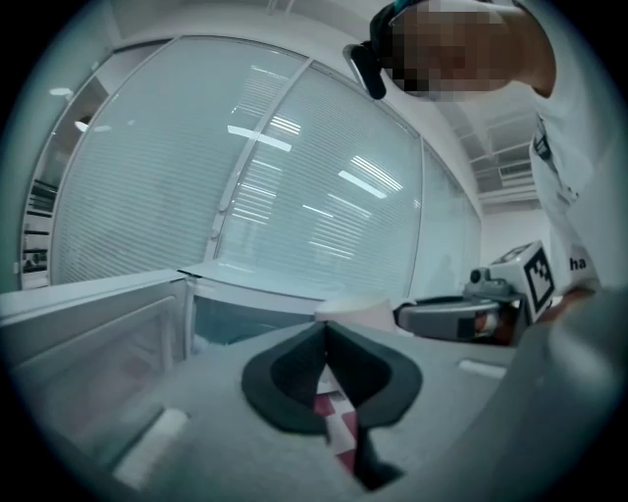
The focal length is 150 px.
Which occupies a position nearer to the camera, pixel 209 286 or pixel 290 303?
pixel 209 286

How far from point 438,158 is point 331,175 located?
4.465 ft

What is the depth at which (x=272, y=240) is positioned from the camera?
0.553 metres

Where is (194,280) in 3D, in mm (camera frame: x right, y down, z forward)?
(-189, 48, 188)

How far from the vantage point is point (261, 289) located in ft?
0.756

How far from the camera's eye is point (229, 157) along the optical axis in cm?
47.0

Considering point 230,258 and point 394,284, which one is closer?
point 230,258

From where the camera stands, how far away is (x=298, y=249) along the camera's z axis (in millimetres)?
592

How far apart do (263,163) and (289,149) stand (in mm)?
138

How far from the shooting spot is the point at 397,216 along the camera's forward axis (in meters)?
0.813

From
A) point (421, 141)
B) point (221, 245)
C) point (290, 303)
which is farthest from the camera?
point (421, 141)

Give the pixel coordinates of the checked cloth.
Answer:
(339, 431)

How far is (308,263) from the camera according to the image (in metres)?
0.607

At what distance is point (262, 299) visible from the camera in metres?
0.230

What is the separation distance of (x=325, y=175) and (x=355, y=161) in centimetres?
21.7

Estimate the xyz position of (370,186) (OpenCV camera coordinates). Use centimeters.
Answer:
(28.5, -33.9, 73.5)

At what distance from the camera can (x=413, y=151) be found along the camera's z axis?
3.015 feet

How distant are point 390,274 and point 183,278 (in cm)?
86.8
